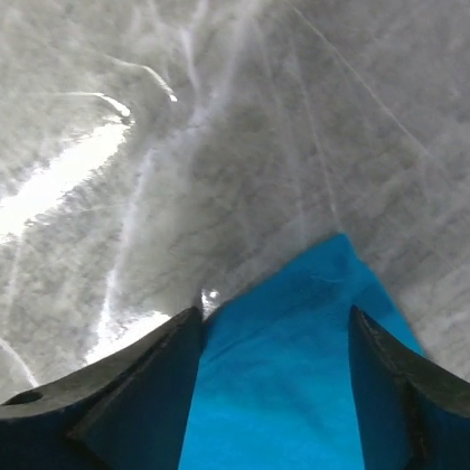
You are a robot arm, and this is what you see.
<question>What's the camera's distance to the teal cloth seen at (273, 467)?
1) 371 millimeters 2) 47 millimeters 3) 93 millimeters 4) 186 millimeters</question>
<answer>4</answer>
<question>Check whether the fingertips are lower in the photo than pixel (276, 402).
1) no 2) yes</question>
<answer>1</answer>
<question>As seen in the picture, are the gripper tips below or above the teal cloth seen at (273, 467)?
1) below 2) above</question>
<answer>2</answer>
